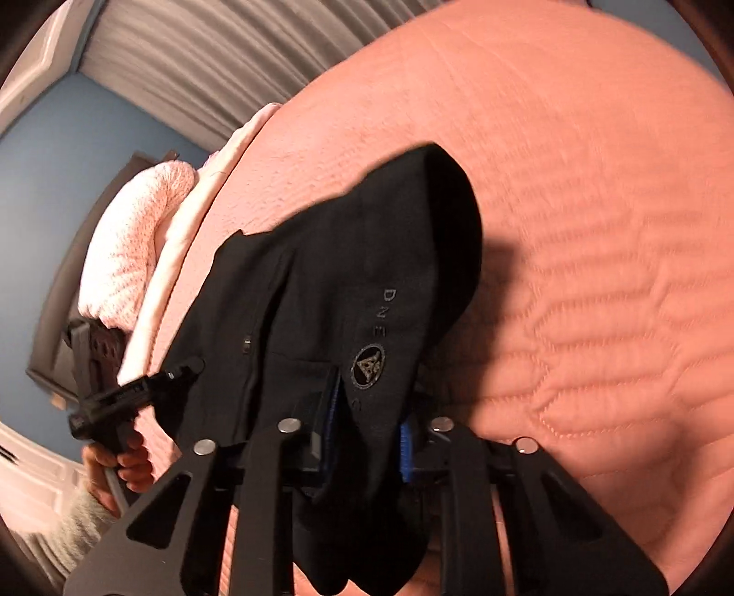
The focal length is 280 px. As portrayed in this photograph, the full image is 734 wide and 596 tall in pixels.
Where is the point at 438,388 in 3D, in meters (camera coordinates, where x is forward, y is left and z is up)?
(0.148, -0.040, -0.050)

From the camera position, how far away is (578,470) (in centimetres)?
8.4

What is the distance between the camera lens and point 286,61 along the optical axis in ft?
3.88

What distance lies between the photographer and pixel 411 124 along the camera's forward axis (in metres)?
0.29

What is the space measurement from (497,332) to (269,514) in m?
0.14

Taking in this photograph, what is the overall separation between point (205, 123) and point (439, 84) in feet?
6.66

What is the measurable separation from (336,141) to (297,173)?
84mm

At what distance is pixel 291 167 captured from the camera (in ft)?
1.53

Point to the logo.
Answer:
[368,366]

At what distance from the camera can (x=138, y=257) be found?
30.36 inches

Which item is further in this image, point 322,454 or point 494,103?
point 494,103

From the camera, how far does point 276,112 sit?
1.03 meters

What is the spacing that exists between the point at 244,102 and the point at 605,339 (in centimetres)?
208.1

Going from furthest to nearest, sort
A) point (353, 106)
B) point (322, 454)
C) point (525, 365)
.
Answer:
point (353, 106), point (525, 365), point (322, 454)

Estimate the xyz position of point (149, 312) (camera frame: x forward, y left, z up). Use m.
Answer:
(0.637, 0.617, -0.042)

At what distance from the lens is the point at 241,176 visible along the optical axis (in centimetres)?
71.2

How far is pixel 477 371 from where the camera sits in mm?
139

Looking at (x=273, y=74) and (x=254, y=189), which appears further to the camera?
(x=273, y=74)
